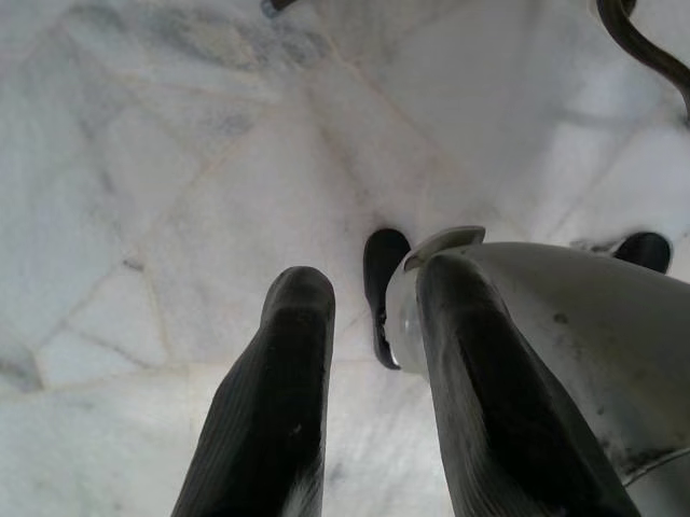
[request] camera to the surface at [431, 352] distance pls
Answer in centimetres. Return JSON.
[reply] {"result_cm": 8.9}
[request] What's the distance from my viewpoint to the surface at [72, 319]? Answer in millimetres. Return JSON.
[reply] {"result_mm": 658}
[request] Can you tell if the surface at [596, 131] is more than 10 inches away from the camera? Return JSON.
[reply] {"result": true}
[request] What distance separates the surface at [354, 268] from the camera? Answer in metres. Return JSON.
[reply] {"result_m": 0.645}
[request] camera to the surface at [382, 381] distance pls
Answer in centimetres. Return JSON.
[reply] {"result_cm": 64.9}
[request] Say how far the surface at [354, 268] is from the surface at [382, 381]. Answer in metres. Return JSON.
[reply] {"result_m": 0.173}
